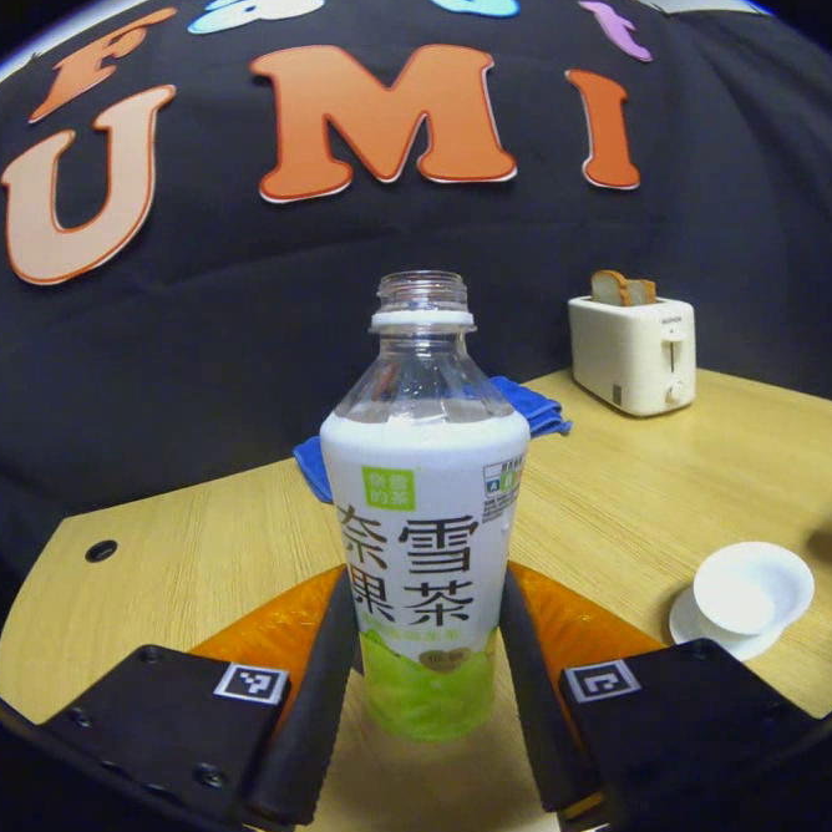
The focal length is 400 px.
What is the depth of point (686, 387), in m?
0.442
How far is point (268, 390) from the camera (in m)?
0.484
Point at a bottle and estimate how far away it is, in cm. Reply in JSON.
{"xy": [424, 431], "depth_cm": 8.3}
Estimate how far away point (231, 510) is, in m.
0.415
